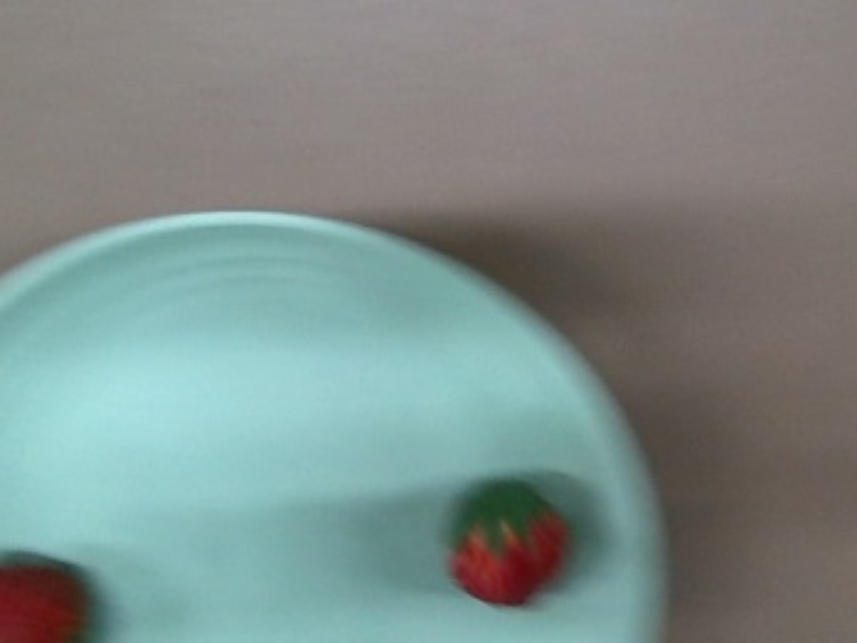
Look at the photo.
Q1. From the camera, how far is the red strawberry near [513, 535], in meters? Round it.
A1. About 0.24 m

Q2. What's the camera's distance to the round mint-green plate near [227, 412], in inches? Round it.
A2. About 10 in

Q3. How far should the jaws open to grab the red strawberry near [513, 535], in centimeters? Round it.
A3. About 3 cm

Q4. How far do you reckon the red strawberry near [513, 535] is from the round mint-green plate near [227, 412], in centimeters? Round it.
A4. About 8 cm

